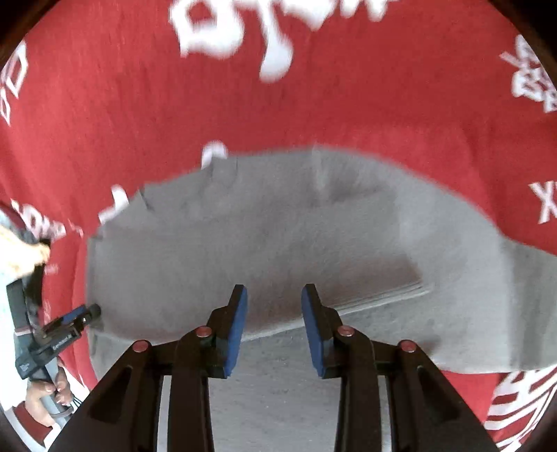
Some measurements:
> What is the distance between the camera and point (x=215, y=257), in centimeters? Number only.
20.1
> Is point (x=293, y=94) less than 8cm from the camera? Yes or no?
no
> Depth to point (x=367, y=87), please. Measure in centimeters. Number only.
16.4
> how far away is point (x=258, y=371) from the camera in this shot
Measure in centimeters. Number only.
16.2
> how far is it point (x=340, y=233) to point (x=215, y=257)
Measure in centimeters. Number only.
11.8
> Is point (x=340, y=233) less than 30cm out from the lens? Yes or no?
yes
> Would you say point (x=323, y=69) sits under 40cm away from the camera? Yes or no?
yes
